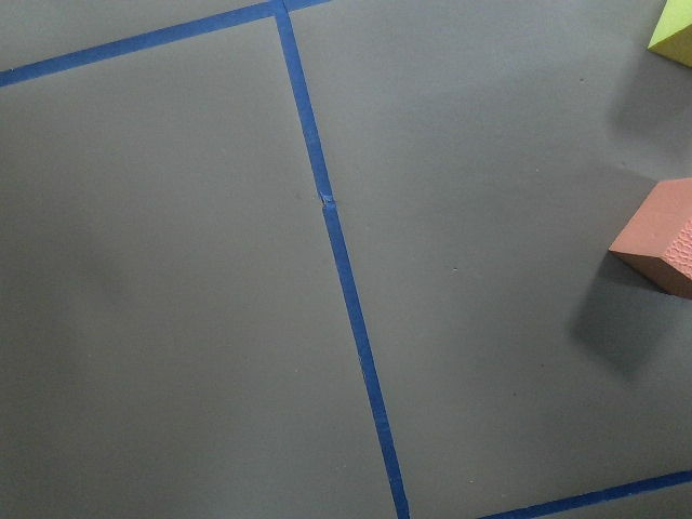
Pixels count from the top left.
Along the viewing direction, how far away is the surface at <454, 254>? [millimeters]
356 millimeters
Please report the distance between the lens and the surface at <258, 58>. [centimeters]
34.3 centimeters
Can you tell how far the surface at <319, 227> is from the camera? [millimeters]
354 millimeters
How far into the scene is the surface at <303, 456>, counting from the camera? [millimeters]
372 millimeters
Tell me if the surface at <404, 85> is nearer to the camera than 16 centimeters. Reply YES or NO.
NO
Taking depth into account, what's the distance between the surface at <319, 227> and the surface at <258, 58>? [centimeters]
12.2 centimeters
